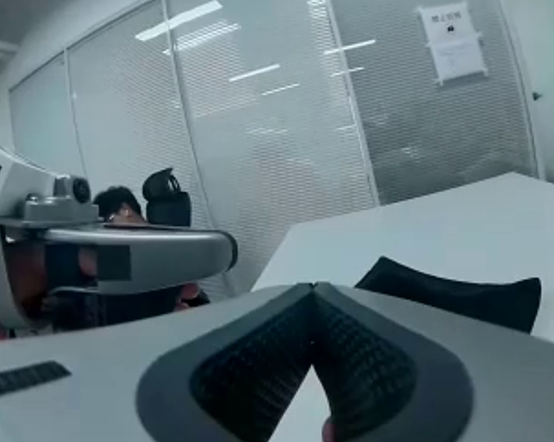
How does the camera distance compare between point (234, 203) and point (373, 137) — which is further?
point (234, 203)

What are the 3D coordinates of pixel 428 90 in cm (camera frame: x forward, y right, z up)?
(121.2, 79.9, 66.6)

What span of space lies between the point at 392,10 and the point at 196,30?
3.864 feet

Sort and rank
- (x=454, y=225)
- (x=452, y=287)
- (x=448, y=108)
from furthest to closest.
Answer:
1. (x=448, y=108)
2. (x=454, y=225)
3. (x=452, y=287)

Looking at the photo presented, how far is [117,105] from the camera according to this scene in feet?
5.618

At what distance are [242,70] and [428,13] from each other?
111.2 cm

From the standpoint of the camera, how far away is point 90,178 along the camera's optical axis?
1.940 m

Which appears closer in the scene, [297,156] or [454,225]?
[454,225]

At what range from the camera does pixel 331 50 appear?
4.188 ft

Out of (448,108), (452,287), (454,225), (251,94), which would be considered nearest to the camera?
(452,287)

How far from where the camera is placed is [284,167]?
1541 millimetres

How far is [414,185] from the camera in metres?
1.393

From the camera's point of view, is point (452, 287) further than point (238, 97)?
No

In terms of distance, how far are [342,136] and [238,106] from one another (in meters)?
0.623

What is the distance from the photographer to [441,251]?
580 mm

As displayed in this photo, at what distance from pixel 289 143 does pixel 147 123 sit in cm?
97.0

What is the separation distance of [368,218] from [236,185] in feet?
3.007

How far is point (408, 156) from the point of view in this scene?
1.350 metres

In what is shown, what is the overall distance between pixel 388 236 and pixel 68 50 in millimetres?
2606

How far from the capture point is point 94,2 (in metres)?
1.557

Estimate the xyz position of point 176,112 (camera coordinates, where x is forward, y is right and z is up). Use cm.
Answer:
(161.2, -64.3, 64.9)

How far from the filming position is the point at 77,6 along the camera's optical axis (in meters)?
1.601

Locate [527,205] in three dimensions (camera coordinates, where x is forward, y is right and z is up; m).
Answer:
(0.588, 0.678, 0.006)
